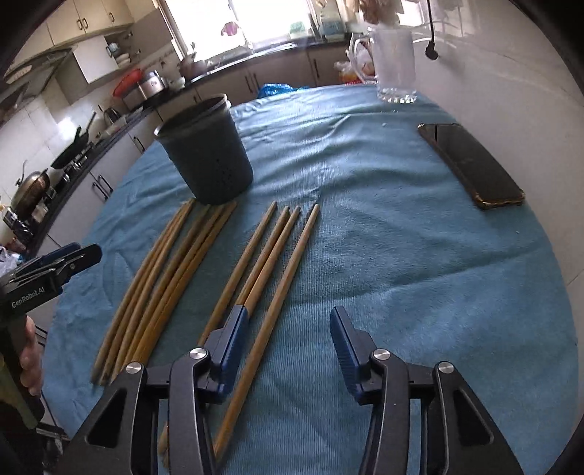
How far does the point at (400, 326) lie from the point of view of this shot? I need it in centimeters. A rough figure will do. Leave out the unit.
12
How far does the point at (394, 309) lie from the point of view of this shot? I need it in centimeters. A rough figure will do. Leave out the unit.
13
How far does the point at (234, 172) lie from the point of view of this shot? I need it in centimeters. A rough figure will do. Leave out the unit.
22
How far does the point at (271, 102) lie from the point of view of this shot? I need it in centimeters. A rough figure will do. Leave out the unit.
41
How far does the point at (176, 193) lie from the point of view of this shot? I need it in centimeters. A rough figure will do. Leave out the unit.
28
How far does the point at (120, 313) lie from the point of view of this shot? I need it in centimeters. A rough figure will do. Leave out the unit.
18
